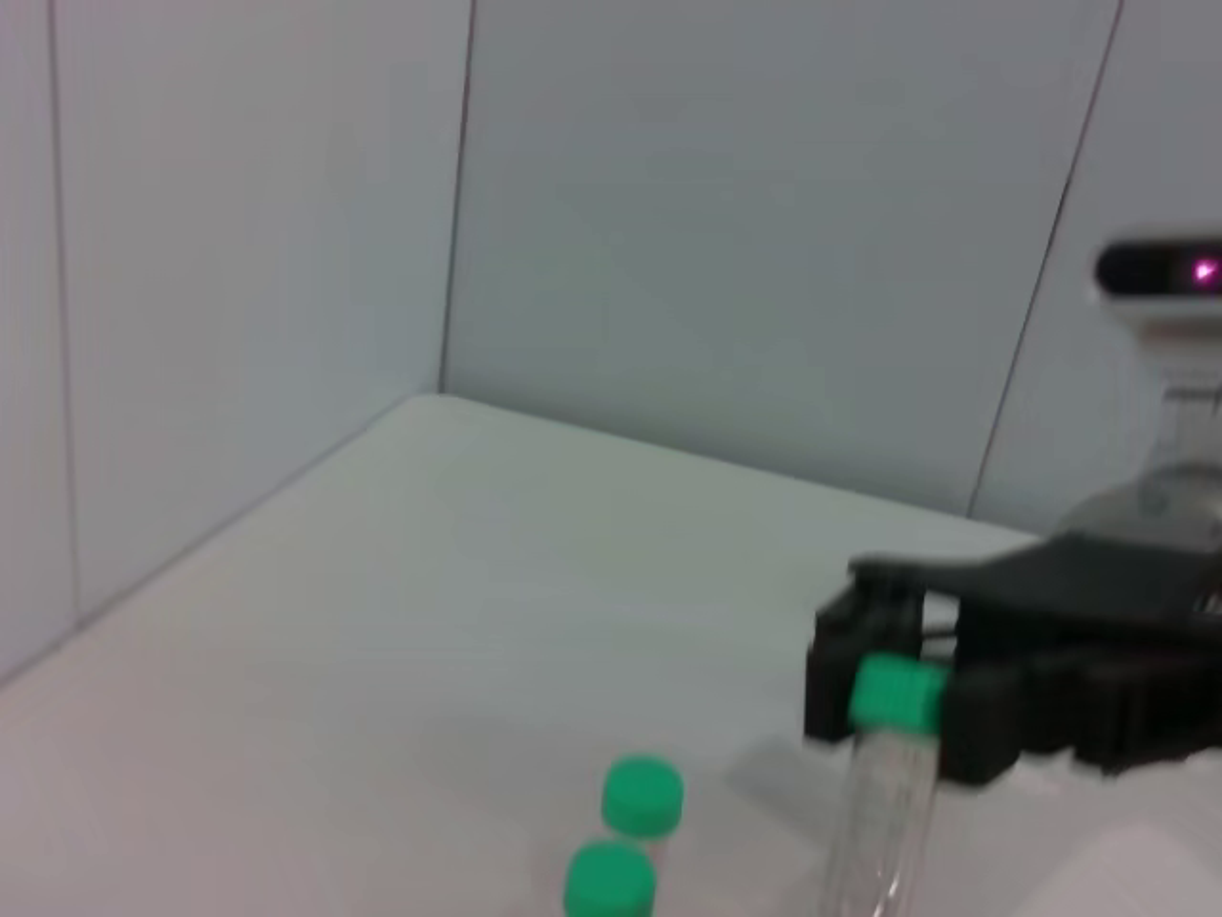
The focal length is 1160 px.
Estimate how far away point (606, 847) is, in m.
0.28
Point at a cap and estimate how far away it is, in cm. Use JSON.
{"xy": [608, 883], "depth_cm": 27.1}
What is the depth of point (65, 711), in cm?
47.6
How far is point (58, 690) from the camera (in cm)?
48.6
